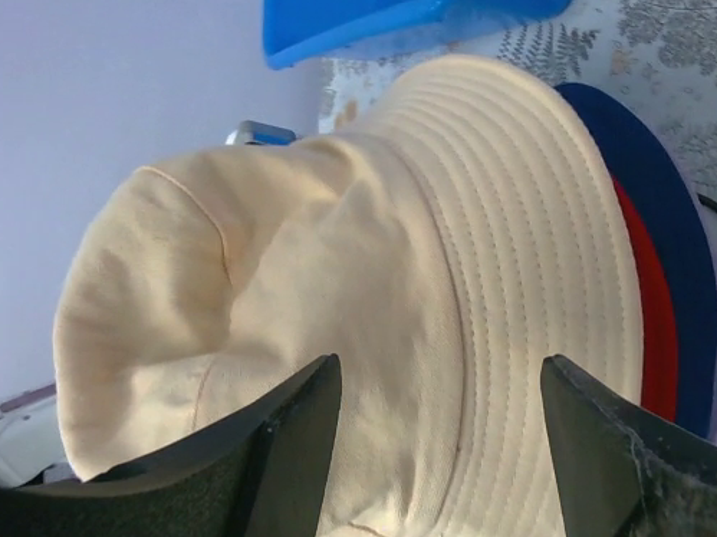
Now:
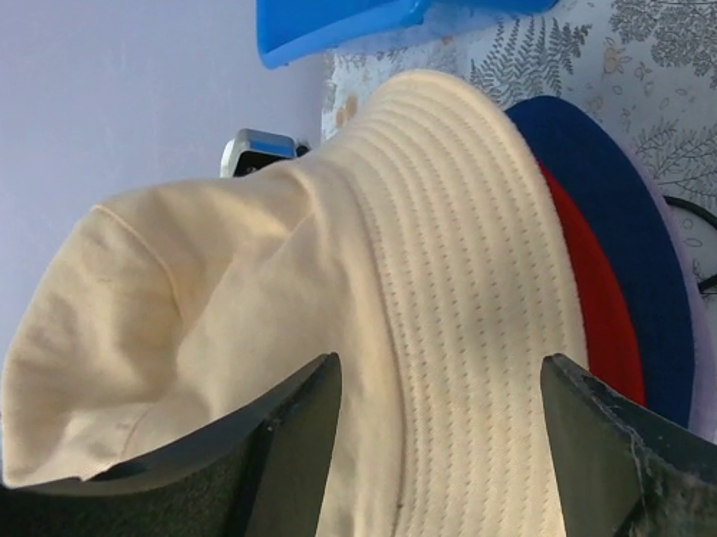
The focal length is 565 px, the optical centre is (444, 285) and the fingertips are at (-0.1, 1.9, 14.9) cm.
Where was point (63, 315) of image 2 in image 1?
[115, 272]
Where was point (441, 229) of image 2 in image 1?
[496, 186]
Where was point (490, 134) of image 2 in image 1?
[535, 105]
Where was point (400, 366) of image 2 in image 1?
[461, 312]
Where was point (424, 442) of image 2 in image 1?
[483, 386]
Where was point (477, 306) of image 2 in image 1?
[535, 254]
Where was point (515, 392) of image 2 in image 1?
[571, 331]
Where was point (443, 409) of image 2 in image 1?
[501, 353]
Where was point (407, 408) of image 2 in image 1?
[468, 352]
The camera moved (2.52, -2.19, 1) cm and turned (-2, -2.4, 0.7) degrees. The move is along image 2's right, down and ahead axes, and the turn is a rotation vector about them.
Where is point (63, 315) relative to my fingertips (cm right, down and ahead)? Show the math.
In image 1: (115, 272)
Lens distortion: small
With the camera's turn undone = (115, 272) rotated by (2, 2.4, -0.7) degrees = (145, 257)
Disparity in x = 145 - 63 = 82 px
Pixels from centre = 145 - 444 = -299 px
Depth = (focal length * move right - pixels from centre * move ahead) / disparity = (565 * 2.52 - (-299) * 1) / 82 = (1423.8 - (-299)) / 82 = 1722.8 / 82 = 21.0 cm
Right of the camera ≈ -14.4 cm
Down from the camera ≈ 1.1 cm
From the fingertips = (right, down, depth) - fingertips = (-14.4, 1.1, 21.0) - (-0.1, 1.9, 14.9) = (-14.3, -0.8, 6.1) cm
Would closing now pinch that exact spot? no
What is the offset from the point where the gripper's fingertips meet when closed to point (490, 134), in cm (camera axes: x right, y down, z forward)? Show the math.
In image 1: (535, 105)
Lens distortion: small
With the camera's turn undone = (535, 105) rotated by (2, 2.4, -0.7) degrees = (558, 80)
Disparity in x = 558 - 490 = 68 px
Pixels from centre = 558 - 444 = 114 px
Depth = (focal length * move right - pixels from centre * move ahead) / disparity = (565 * 2.52 - 114 * 1) / 68 = (1423.8 - 114) / 68 = 1309.8 / 68 = 19.3 cm
Right of the camera = (x - centre x) * depth / focal length = (490 - 444) * 19.3 / 565 = 1.6 cm
Down from the camera = (y - centre y) * depth / focal length = (134 - 285) * 19.3 / 565 = -5.2 cm
From the fingertips = (right, down, depth) - fingertips = (1.6, -5.2, 19.3) - (-0.1, 1.9, 14.9) = (1.7, -7.1, 4.4) cm
Would closing now pinch that exact spot? no
